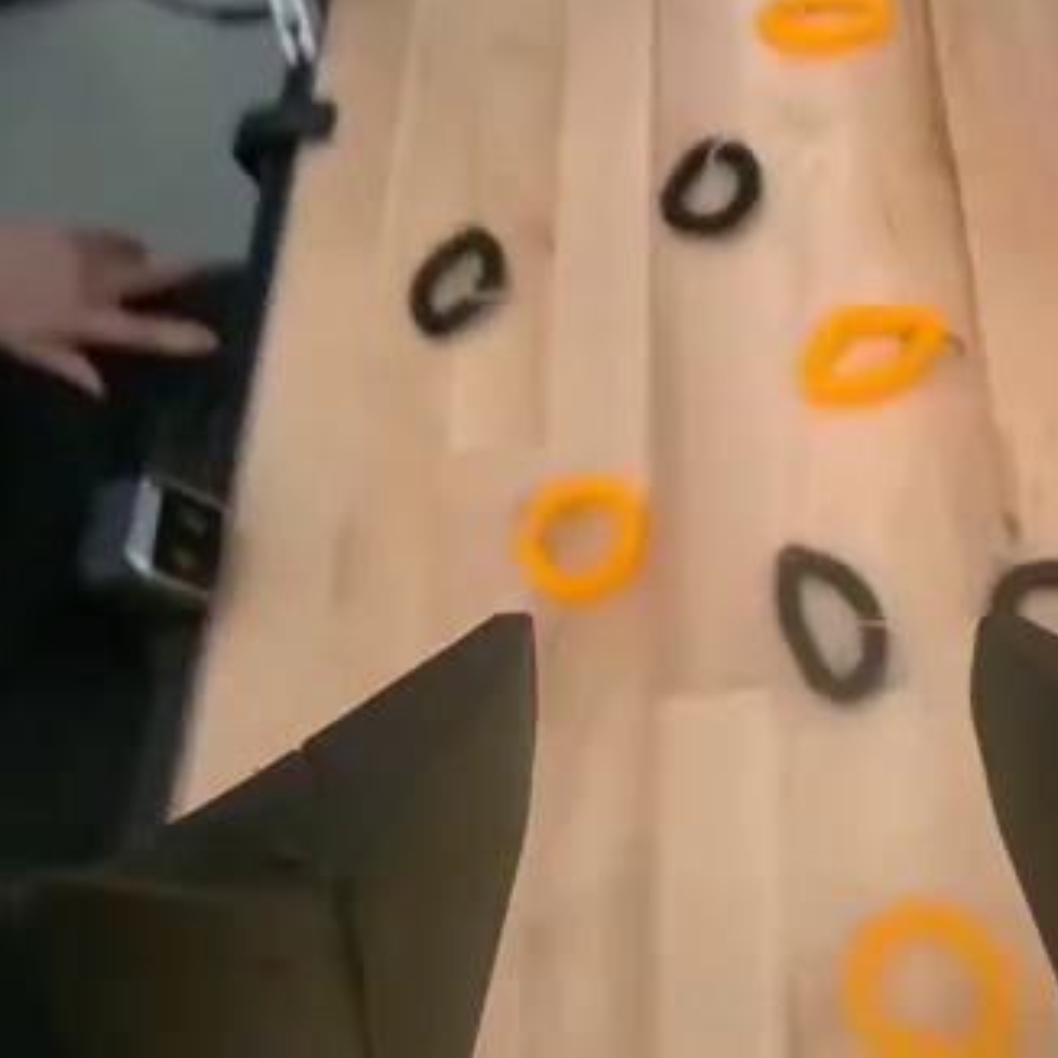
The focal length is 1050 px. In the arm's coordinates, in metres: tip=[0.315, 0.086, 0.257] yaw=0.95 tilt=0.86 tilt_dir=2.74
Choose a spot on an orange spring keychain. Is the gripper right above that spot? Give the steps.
Orange spring keychain: pixel (916, 916)
Spot straight below the gripper: (907, 897)
Offset right in the image ≈ 0.002 m
Offset up in the image ≈ -0.007 m
Image right, in the arm's axes = (cos(yaw), sin(yaw)) = (cos(0.95), sin(0.95)) = (0.582, 0.813)
Image up, in the arm's axes = (-sin(yaw), cos(yaw)) = (-0.813, 0.582)
Move = offset right * image right + offset up * image up = 0.002 * (0.582, 0.813) + (-0.007) * (-0.813, 0.582) = (0.007, -0.002) m
New position = tip + move = (0.315, 0.086) + (0.007, -0.002) = (0.322, 0.084) m
Distance to move = sqrt(0.007^2 + (-0.002)^2) = 0.007 m
Lined up (within 0.02 m)? 0.007 < 0.02, so yes
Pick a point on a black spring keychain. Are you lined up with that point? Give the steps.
Black spring keychain: pixel (709, 225)
Spot straight below the gripper: (907, 897)
Offset right in the image ≈ -0.059 m
Offset up in the image ≈ 0.284 m
Image right, in the arm's axes = (cos(yaw), sin(yaw)) = (cos(0.95), sin(0.95)) = (0.582, 0.813)
Image up, in the arm's axes = (-sin(yaw), cos(yaw)) = (-0.813, 0.582)
Move = offset right * image right + offset up * image up = -0.059 * (0.582, 0.813) + 0.284 * (-0.813, 0.582) = (-0.265, 0.117) m
New position = tip + move = (0.315, 0.086) + (-0.265, 0.117) = (0.050, 0.203) m
Distance to move = sqrt((-0.265)^2 + 0.117^2) = 0.290 m
Lined up (within 0.02 m)? 0.290 >= 0.02, so no
